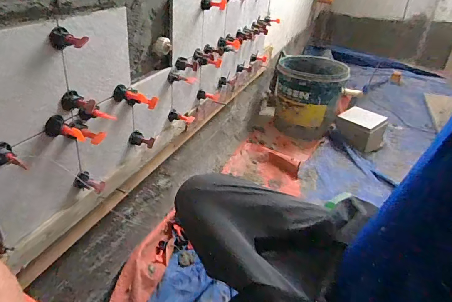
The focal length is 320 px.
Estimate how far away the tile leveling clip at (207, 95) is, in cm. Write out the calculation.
Opposite edges: (196, 94), (219, 96)
Actual size ≈ 6.4 cm
Size in the image = √((219 − 196)² + (96 − 94)²) = 23 px
Depth = focal length × actual size / size in the image = 320 × 6.4 / 23 = 89.0 cm
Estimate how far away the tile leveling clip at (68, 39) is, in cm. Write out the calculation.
Opposite edges: (49, 34), (82, 46)
Actual size ≈ 4.9 cm
Size in the image = √((82 − 49)² + (46 − 34)²) = 35 px
Depth = focal length × actual size / size in the image = 320 × 4.9 / 35 = 44.8 cm
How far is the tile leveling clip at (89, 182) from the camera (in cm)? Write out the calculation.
Opposite edges: (74, 179), (104, 185)
Actual size ≈ 5.3 cm
Size in the image = √((104 − 74)² + (185 − 179)²) = 31 px
Depth = focal length × actual size / size in the image = 320 × 5.3 / 31 = 54.7 cm
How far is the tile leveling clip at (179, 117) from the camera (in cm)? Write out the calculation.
Opposite edges: (168, 114), (192, 122)
Actual size ≈ 6.2 cm
Size in the image = √((192 − 168)² + (122 − 114)²) = 25 px
Depth = focal length × actual size / size in the image = 320 × 6.2 / 25 = 79.4 cm
